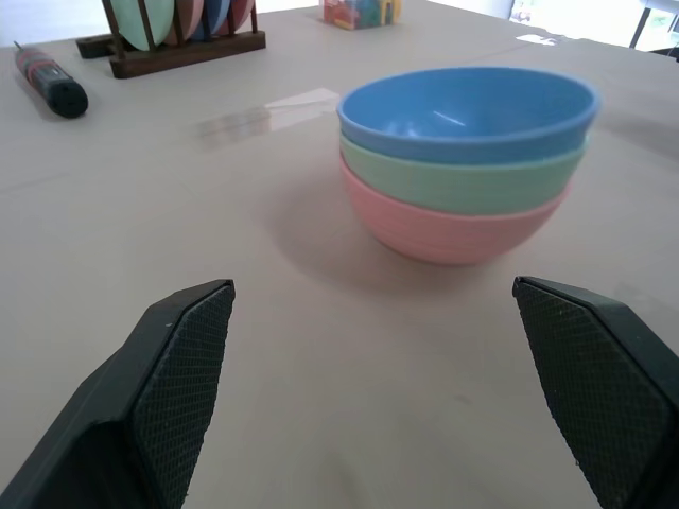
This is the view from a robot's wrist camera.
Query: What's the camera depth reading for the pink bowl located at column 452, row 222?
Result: about 19.9 centimeters
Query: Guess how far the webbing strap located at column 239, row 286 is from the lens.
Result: not in the image
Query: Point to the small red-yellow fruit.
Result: no small red-yellow fruit in this image
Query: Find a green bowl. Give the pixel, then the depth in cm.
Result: column 460, row 175, 18.4 centimeters
